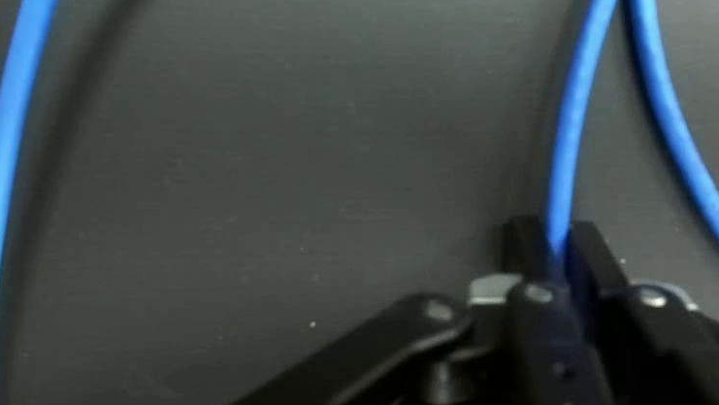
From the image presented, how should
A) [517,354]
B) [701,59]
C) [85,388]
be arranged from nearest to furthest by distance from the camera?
1. [517,354]
2. [701,59]
3. [85,388]

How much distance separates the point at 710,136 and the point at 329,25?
9.4 centimetres

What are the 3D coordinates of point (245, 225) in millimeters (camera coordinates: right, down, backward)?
(-27, 5, -173)

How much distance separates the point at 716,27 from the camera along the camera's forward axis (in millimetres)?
159

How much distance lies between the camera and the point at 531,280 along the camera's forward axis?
13.1cm

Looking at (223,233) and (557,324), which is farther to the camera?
(223,233)

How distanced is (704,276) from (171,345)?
0.436 feet

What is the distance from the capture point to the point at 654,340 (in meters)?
0.11

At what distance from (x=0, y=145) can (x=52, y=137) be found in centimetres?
2.0

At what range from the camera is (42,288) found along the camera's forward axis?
0.587 ft

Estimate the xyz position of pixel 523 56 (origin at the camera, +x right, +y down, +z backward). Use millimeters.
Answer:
(38, -34, -162)

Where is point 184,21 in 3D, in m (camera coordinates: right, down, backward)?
(-0.039, -0.041, -0.165)

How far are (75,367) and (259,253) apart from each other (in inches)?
2.12

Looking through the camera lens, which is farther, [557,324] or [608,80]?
[608,80]

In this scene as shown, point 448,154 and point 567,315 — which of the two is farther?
point 448,154

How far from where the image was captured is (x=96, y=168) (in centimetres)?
17.2

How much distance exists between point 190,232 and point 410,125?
58 mm

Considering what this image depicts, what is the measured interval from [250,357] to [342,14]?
86mm

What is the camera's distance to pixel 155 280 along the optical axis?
17.7 cm

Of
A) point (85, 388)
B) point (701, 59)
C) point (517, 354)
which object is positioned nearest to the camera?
point (517, 354)

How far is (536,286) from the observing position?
0.13 meters

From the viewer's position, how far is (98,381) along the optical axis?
0.601 ft

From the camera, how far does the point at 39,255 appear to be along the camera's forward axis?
0.18 metres
